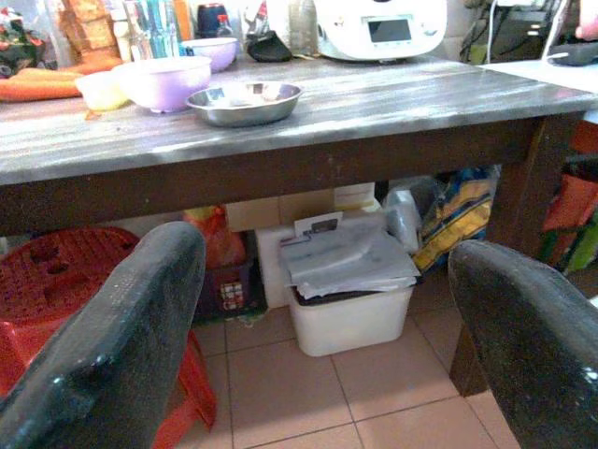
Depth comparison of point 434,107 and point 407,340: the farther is point 407,340.
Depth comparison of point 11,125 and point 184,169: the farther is point 11,125.
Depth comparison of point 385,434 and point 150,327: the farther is point 385,434.
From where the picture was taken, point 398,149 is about 49.8 cm away.
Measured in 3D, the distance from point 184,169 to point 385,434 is 75.3 cm.
